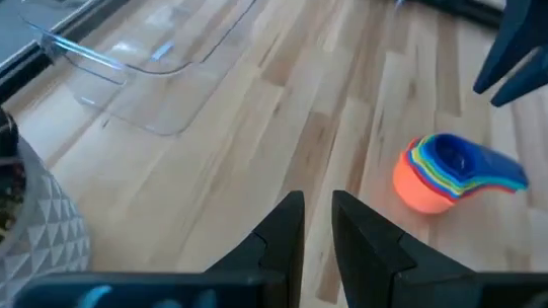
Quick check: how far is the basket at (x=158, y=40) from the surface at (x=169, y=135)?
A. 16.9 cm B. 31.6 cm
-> A
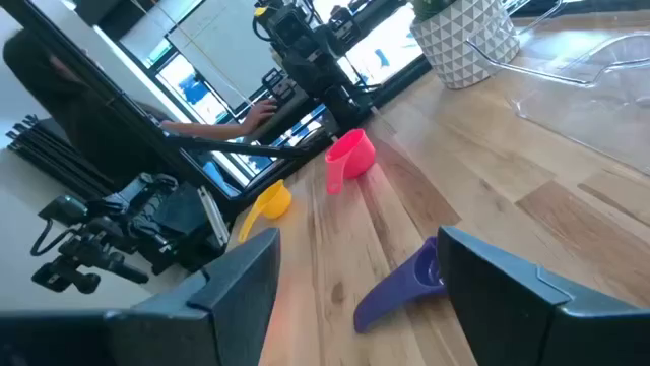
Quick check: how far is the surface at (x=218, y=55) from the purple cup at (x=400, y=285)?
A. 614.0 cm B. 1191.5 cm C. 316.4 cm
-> C
